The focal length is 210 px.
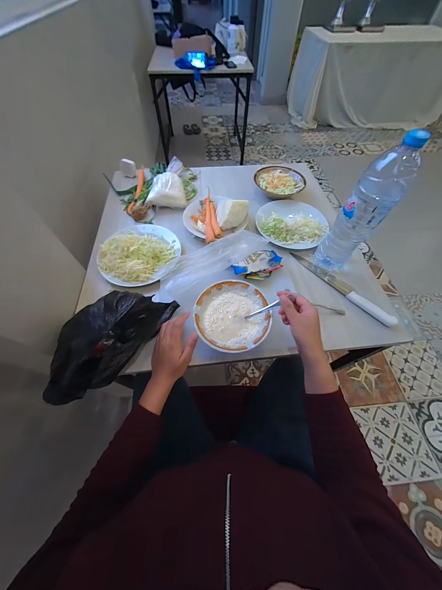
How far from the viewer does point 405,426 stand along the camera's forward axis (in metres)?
1.014

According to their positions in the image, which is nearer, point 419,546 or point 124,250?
point 419,546

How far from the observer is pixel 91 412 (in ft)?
2.476

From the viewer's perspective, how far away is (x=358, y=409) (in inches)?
41.30

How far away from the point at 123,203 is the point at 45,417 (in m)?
0.710

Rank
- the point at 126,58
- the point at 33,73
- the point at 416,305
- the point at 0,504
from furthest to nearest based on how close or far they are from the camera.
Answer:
the point at 126,58
the point at 416,305
the point at 33,73
the point at 0,504

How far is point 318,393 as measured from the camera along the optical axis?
371 millimetres

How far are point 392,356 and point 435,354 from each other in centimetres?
24.7

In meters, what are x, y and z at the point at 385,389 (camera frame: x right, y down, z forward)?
(0.856, 0.490, 1.095)

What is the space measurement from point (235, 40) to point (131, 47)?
89.7cm

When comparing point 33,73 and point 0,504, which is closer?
point 0,504

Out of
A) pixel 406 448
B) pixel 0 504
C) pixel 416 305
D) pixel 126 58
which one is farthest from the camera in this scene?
pixel 126 58

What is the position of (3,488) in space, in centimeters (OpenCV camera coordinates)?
(-53.0, 47.0, 51.2)

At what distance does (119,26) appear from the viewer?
4.734 ft

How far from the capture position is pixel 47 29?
2.296 feet

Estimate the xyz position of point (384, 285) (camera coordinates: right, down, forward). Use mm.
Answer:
(1107, -66, 1417)

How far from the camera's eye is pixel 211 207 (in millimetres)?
694

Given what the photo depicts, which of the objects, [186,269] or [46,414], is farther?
[46,414]

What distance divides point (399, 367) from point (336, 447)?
44.69 inches

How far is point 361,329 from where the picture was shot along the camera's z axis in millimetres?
526

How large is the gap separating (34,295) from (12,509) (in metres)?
0.529

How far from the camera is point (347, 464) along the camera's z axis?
32.0 centimetres

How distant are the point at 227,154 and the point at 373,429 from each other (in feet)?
8.847
